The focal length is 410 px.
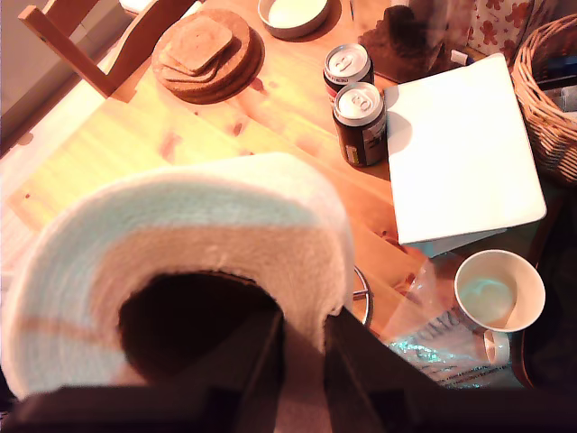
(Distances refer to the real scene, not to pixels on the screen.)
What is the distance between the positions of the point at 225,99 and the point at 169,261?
636 millimetres

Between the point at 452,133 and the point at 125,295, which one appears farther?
the point at 452,133

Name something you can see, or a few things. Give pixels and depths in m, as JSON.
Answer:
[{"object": "mug", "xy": [498, 291], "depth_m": 0.457}, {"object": "roll", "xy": [180, 271], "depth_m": 0.110}]

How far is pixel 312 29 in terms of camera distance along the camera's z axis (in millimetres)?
710

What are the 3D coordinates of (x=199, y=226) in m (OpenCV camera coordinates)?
(-0.024, 0.002, 0.105)

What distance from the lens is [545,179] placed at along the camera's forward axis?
0.504 m

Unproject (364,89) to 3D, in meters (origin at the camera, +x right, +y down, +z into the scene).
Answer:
(0.086, -0.158, 0.500)

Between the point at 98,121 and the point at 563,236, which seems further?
the point at 98,121

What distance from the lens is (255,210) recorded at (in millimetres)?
103

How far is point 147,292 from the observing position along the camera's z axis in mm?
113

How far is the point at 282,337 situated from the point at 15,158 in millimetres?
2296

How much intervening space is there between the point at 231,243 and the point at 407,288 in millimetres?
440

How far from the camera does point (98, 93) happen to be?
0.785 meters

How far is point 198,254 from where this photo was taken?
107mm

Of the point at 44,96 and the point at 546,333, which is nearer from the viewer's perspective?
the point at 546,333

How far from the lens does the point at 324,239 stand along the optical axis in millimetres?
105

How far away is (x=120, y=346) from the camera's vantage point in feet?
0.373

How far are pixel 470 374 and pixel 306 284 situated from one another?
1.400 ft
